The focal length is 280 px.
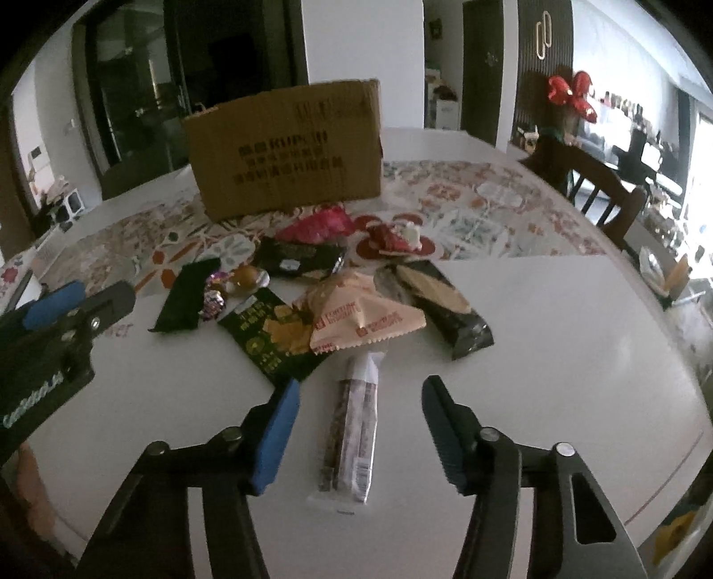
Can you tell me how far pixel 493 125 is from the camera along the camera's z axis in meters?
2.151

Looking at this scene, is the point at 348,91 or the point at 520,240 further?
the point at 520,240

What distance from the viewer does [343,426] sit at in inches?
5.25

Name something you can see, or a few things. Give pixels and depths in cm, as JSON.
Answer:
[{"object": "long bar wrapper", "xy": [352, 428], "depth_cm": 13.3}]

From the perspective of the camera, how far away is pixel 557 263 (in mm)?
235

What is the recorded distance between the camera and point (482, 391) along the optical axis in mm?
156

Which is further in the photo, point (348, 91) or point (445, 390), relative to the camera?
point (348, 91)

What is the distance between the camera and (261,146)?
255mm

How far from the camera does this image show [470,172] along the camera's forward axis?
0.398 m

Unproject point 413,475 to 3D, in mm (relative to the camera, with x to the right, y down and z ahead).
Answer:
(28, 91, 126)

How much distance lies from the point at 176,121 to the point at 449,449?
193.0 cm

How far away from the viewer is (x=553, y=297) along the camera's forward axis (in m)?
0.204

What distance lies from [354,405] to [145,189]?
0.834 metres

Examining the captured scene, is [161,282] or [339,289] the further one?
[161,282]

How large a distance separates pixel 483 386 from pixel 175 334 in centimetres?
24.4

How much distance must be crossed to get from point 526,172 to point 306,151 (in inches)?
16.52

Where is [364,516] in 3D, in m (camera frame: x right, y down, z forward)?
(0.002, 0.109, 0.112)

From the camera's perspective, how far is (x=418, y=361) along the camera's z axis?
0.571 feet
